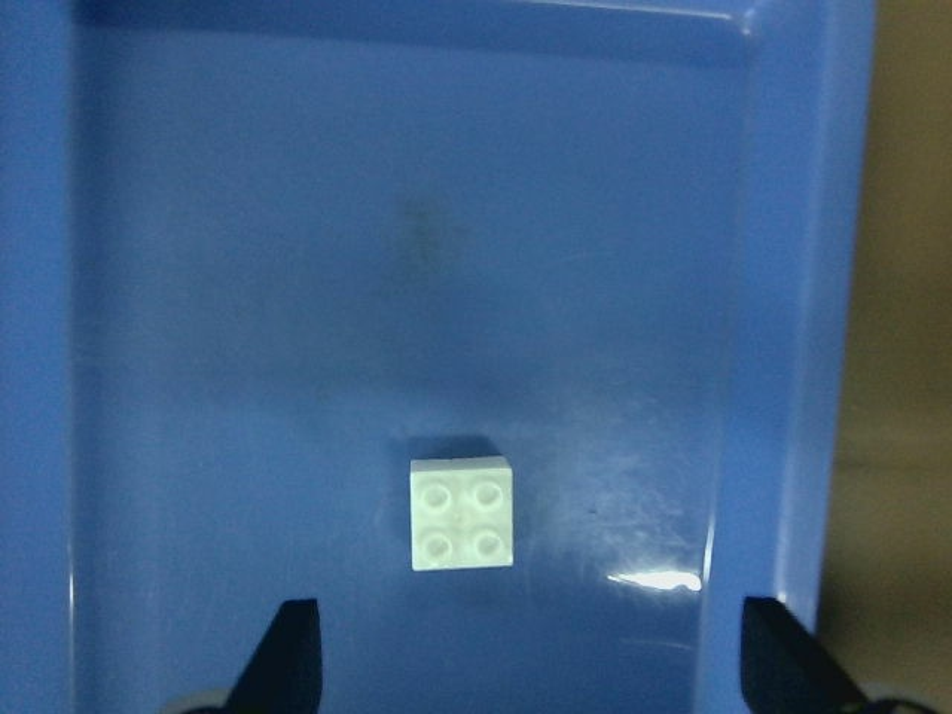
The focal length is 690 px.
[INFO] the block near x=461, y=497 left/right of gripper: Left.
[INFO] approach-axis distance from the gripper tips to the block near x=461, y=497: 58mm.
